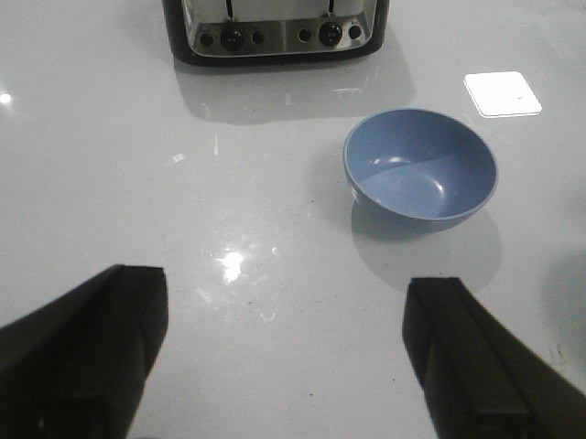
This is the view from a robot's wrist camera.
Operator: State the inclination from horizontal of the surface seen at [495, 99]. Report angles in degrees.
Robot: 1 degree
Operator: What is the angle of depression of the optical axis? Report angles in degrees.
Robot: 54 degrees
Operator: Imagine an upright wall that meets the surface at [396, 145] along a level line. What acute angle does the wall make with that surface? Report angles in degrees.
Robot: 25 degrees
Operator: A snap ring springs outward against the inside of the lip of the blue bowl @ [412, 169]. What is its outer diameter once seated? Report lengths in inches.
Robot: 5.1 inches
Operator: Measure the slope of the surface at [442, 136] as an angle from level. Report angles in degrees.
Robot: 69 degrees
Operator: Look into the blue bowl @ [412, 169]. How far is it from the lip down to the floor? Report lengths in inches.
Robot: 2.1 inches
